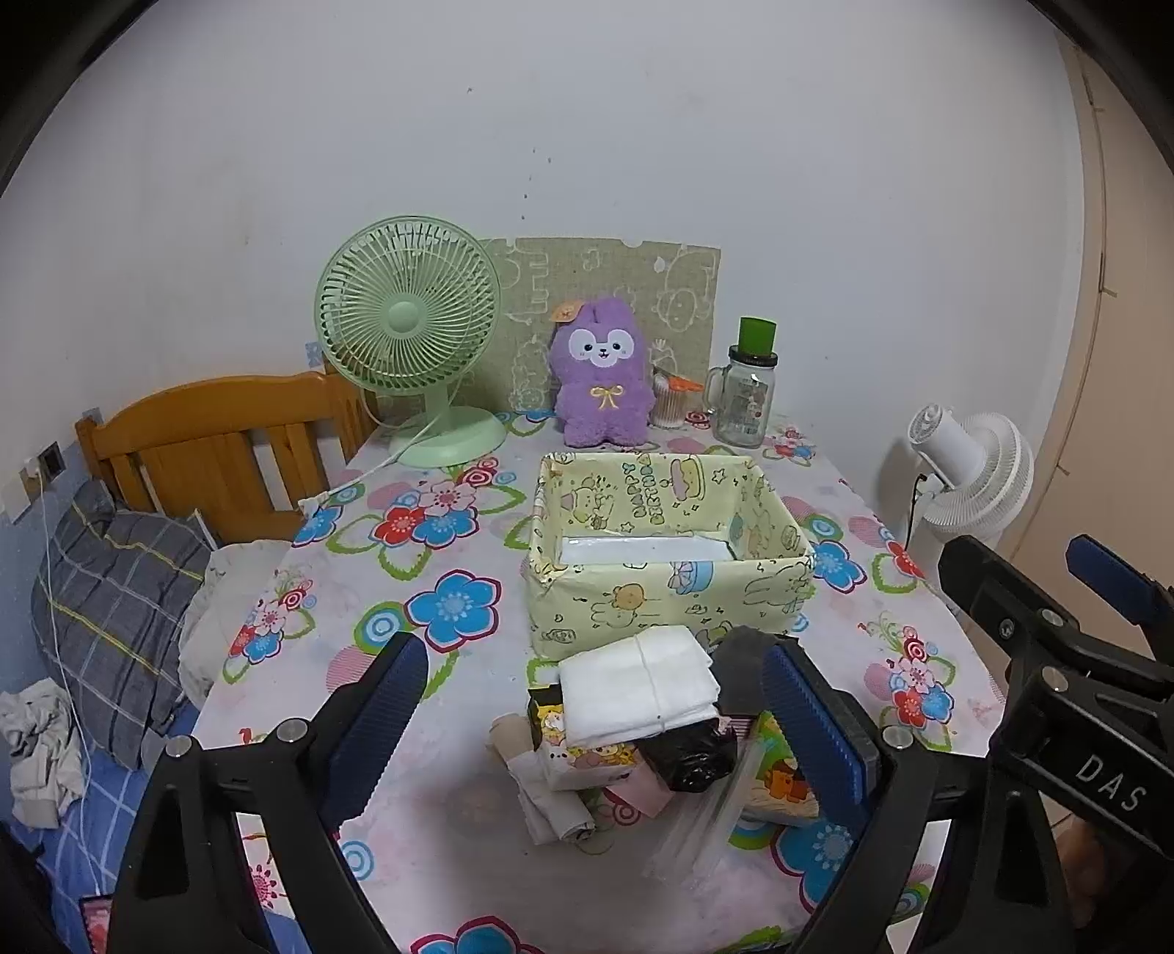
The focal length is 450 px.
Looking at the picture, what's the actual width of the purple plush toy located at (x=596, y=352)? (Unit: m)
0.125 m
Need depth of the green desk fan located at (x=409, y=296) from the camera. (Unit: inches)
16.0 in
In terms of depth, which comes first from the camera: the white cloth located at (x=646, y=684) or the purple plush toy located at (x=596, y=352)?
the white cloth
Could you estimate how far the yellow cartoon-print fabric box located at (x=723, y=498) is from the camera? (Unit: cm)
41.4 cm
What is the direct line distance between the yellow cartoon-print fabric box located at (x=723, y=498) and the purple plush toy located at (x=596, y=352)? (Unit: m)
0.293 m
